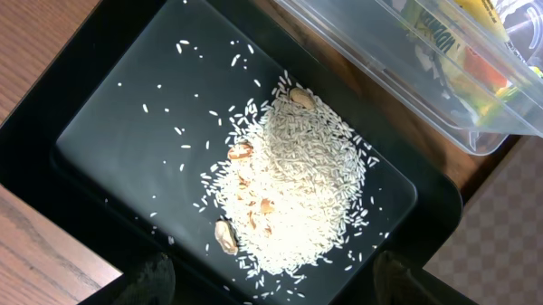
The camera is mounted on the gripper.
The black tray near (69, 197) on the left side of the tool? Yes
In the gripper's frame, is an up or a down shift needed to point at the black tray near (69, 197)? down
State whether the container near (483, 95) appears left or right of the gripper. right
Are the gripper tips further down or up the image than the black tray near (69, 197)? Down
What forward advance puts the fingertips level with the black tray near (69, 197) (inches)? 4.2
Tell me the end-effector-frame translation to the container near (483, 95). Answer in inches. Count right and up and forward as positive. [5.3, 1.2, 4.5]
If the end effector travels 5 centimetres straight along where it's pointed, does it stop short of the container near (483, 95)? Yes
